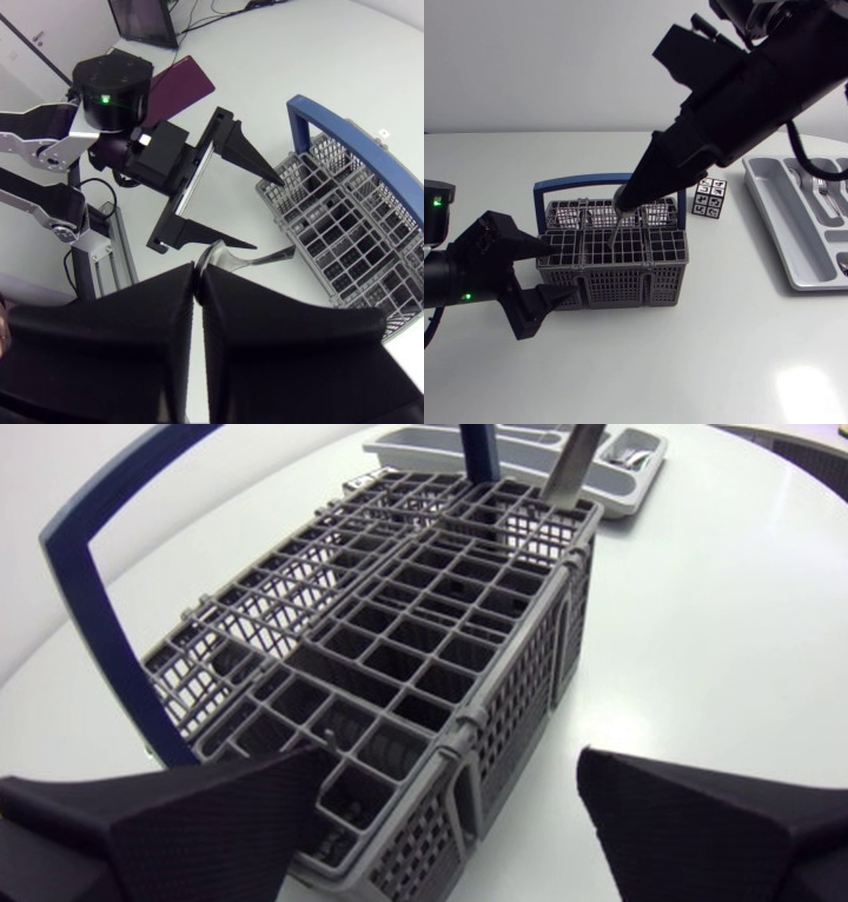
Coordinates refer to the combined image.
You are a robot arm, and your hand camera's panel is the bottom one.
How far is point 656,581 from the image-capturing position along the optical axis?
1.121 feet

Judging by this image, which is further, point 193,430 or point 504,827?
point 504,827

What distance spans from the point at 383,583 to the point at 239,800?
12.5 cm

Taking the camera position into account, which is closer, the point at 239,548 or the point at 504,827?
the point at 504,827

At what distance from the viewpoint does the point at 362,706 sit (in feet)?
0.447

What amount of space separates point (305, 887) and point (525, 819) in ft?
0.418

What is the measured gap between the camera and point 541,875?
199mm

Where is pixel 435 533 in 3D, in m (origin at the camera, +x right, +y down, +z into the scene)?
(0.005, -0.062, 0.202)

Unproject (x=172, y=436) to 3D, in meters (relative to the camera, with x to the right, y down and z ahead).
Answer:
(-0.063, -0.055, 0.084)

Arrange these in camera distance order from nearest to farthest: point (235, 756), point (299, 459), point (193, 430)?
point (193, 430), point (235, 756), point (299, 459)

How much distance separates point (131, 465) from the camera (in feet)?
0.256

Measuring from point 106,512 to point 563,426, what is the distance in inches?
24.70

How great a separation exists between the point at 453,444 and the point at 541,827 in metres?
0.503

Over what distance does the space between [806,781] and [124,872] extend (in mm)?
322

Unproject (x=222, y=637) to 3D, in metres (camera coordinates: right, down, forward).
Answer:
(-0.087, -0.011, 0.173)

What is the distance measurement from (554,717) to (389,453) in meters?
0.409

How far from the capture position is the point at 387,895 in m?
0.123

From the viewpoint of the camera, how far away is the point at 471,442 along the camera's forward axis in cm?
21.7

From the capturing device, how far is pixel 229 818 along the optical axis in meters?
0.067

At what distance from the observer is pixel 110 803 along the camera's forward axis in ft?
0.154

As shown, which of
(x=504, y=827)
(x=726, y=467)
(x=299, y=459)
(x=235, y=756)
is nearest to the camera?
(x=235, y=756)

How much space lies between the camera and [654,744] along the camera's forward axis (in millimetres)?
237

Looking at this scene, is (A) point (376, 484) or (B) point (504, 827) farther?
(A) point (376, 484)
